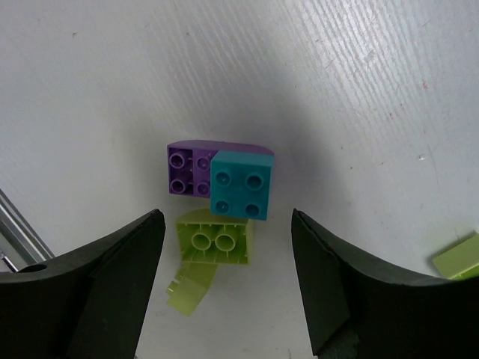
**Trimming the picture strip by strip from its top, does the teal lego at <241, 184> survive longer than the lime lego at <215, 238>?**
no

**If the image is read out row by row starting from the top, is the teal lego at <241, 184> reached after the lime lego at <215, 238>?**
no

